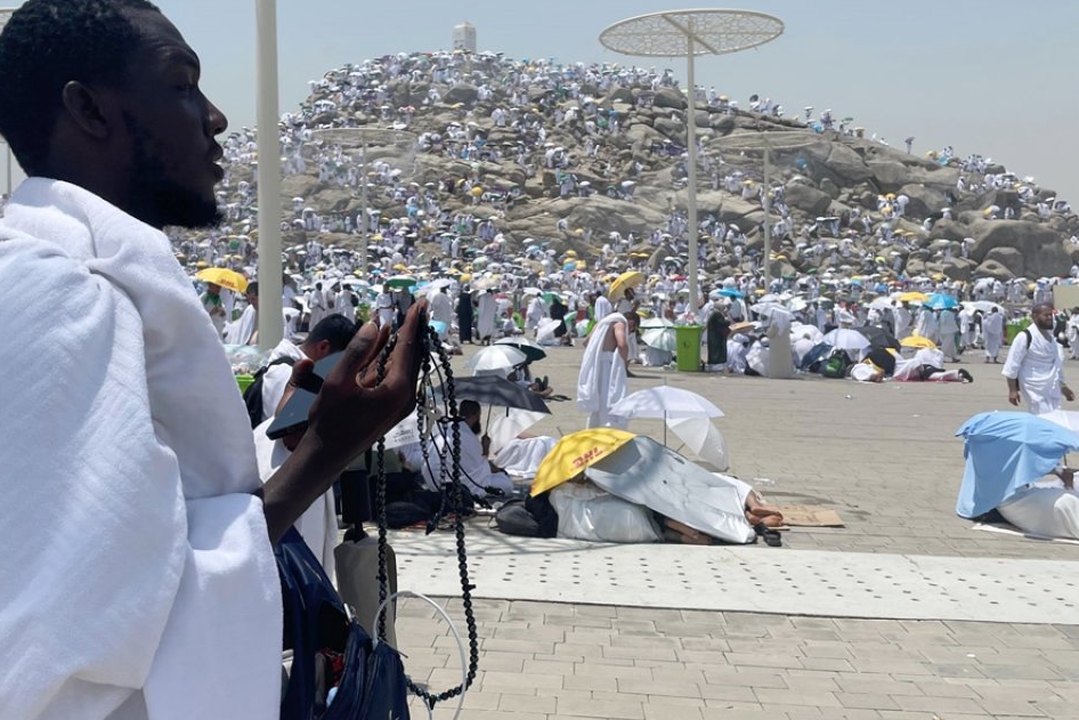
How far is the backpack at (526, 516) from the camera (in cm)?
719.9
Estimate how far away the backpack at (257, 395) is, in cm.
503.9
